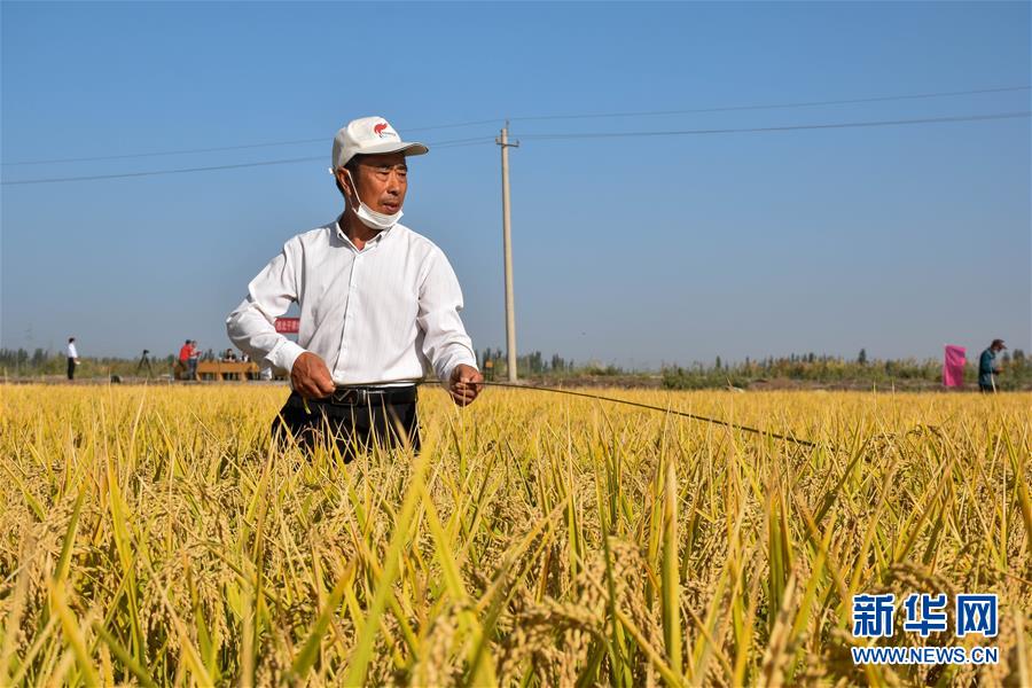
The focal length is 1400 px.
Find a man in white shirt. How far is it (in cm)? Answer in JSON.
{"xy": [361, 307], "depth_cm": 400.5}
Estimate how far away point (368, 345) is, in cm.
399.3
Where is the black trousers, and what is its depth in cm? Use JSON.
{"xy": [348, 425], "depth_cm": 395.2}
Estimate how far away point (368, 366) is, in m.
3.982
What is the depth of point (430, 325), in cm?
404.3
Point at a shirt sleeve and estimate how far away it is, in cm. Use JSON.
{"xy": [443, 319], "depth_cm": 403.8}
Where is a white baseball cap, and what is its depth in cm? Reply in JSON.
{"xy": [370, 140], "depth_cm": 388.1}
